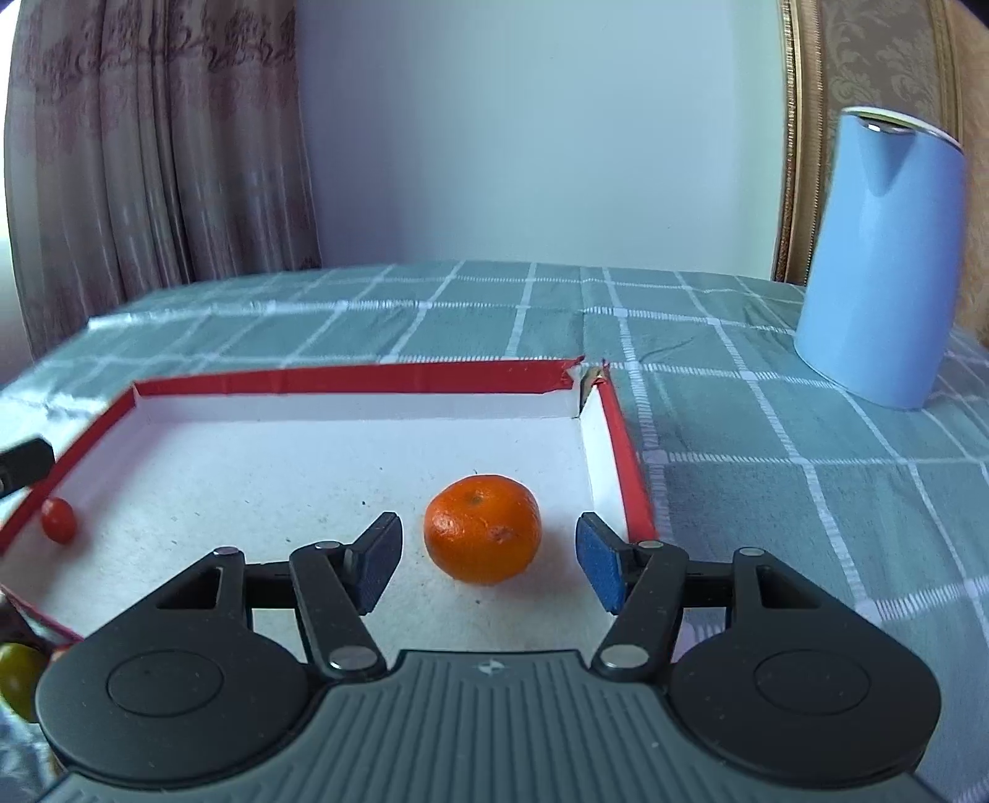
I'm wondering whether the mandarin located at (482, 528) is less wide than 10 cm. (Y/N) Y
Please tell me the depth of the tablecloth located at (772, 488) as seen from the camera. about 20.5 cm
Depth comparison between the tray located at (346, 378) and the mandarin located at (482, 528): which is farther? the tray
